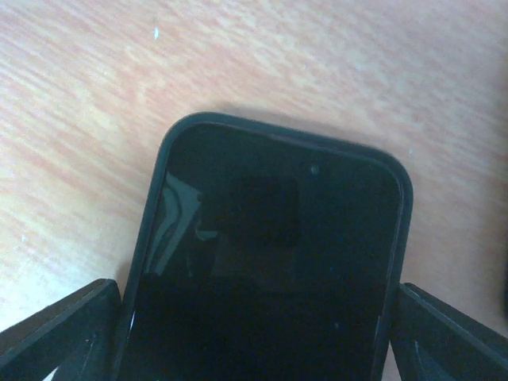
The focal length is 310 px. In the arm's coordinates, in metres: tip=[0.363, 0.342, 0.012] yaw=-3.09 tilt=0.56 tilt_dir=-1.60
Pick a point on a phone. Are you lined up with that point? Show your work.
Phone: pixel (265, 273)
Going straight down, the gripper lands at: (253, 298)
Gap right in the picture ≈ 0.003 m
Gap up in the picture ≈ 0.009 m
Picture right, in the arm's axes = (cos(yaw), sin(yaw)) = (cos(-3.09), sin(-3.09)) = (-0.999, -0.052)
Picture up, in the arm's axes = (-sin(yaw), cos(yaw)) = (0.052, -0.999)
Move = gap right × picture right + gap up × picture up = 0.003 × (-0.999, -0.052) + 0.009 × (0.052, -0.999) = (-0.003, -0.009) m
Goal = tip + move = (0.363, 0.342) + (-0.003, -0.009) = (0.360, 0.333) m
Length of the move = √((-0.003)² + (-0.009)²) = 0.009 m
Lined up (within 0.02 m)? 0.009 < 0.02, so yes
